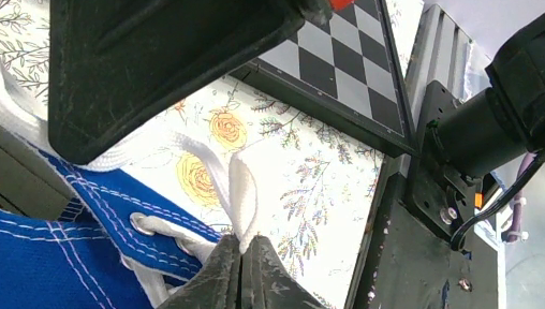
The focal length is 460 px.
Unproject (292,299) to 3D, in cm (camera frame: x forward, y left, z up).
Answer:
(8.9, -0.4, -2.9)

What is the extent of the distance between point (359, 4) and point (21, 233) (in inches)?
15.58

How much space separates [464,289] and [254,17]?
294 millimetres

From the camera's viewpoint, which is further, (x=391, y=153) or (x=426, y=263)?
(x=391, y=153)

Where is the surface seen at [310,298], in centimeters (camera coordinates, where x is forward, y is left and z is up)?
(9.0, -0.7, -2.9)

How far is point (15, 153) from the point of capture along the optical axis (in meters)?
0.172

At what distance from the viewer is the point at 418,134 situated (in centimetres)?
41.2

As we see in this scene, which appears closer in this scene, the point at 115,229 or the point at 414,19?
the point at 115,229

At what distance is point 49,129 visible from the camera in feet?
0.425

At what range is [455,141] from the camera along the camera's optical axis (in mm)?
394

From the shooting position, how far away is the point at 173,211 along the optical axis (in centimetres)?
16.3

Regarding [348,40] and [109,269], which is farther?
[348,40]

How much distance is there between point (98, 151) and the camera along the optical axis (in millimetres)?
134

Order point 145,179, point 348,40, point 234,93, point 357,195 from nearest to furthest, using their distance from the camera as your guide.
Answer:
1. point 145,179
2. point 234,93
3. point 357,195
4. point 348,40

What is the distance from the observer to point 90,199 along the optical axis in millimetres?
136

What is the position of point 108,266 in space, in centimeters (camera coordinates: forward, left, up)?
(13.9, 5.1, -3.5)

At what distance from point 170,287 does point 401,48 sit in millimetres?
436

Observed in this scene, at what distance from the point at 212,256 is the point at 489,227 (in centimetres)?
36.5

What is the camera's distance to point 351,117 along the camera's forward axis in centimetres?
34.1

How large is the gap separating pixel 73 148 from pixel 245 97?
0.188 m

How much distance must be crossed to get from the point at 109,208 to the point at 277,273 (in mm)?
62

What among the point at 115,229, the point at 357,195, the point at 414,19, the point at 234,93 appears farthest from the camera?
the point at 414,19

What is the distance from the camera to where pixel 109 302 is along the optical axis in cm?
13.8
